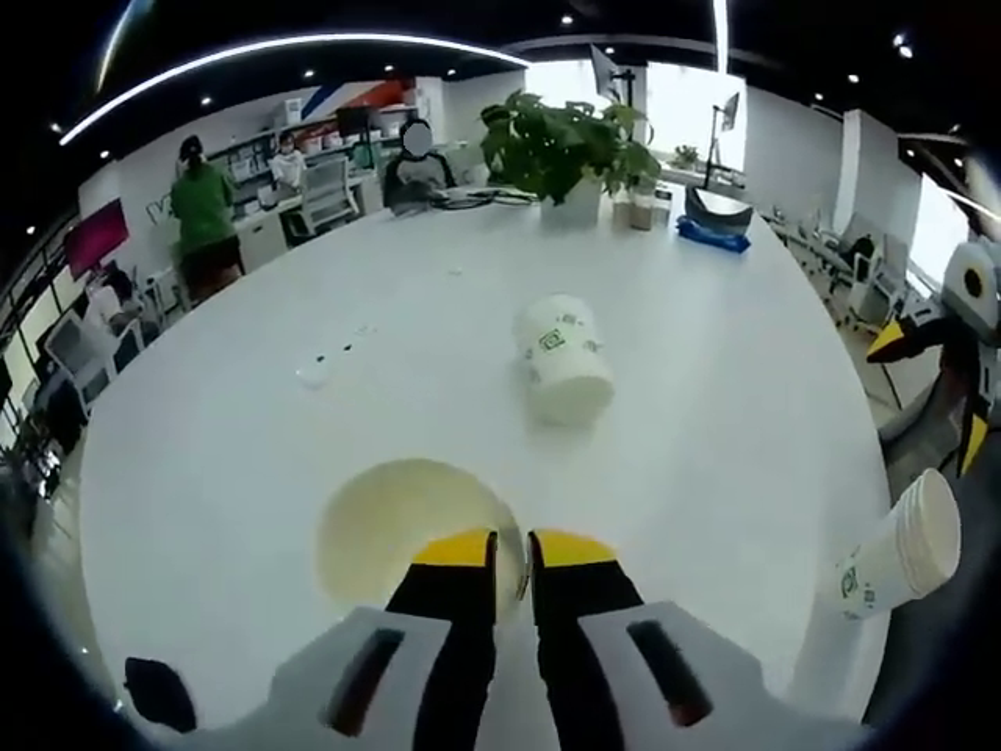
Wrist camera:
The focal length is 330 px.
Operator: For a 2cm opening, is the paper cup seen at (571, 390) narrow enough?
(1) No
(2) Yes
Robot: 1
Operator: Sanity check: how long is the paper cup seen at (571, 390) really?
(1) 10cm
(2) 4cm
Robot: 1
